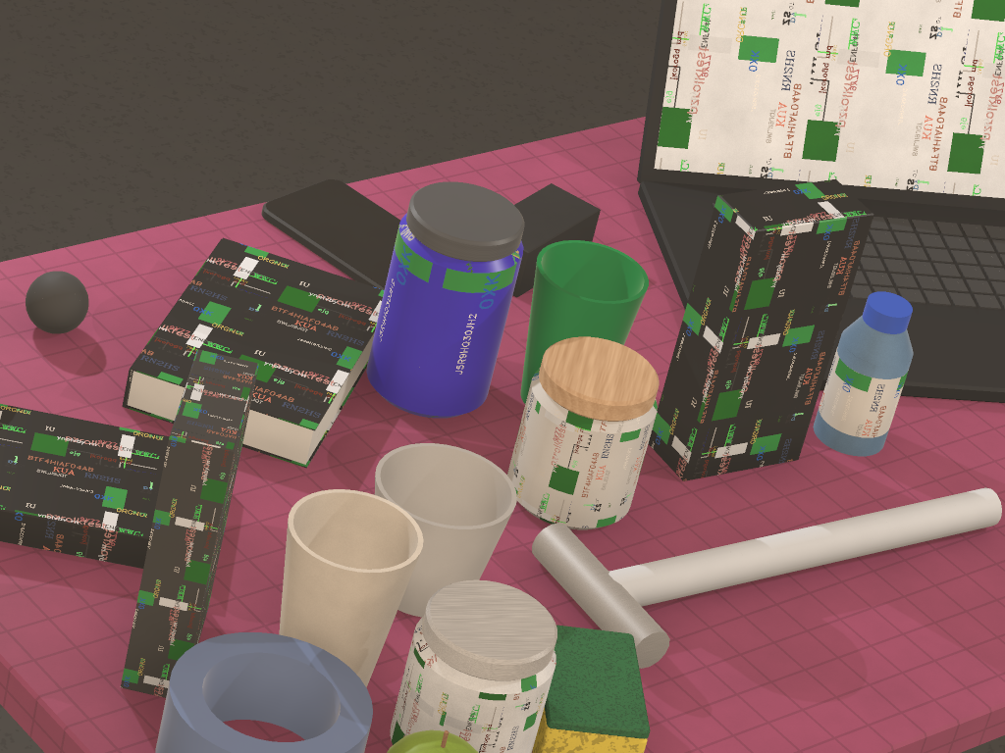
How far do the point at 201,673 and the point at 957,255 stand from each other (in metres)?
0.836

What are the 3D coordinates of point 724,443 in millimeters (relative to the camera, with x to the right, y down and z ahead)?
(141, 43, 2348)

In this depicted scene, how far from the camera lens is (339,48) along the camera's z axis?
4.412m

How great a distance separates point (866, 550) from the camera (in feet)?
7.569

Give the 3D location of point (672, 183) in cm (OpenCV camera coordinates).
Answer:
(12.2, -13.8, 264.2)

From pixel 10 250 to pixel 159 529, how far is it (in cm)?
193.4

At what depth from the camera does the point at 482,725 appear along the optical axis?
6.612 feet

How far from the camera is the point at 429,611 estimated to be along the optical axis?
6.629ft

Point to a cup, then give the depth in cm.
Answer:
(447,513), 220.6 cm

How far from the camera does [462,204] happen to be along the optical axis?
7.580ft

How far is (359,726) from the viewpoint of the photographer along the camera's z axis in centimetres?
199.9

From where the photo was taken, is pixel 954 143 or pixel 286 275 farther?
pixel 954 143

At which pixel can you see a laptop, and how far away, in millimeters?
(861, 126), 2668 millimeters

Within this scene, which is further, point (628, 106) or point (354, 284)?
point (628, 106)

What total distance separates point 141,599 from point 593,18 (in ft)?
8.762

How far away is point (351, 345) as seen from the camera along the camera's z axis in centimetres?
234.6

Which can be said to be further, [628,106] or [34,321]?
[628,106]

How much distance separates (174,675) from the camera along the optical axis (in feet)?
6.569

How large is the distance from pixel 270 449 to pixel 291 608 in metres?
0.232
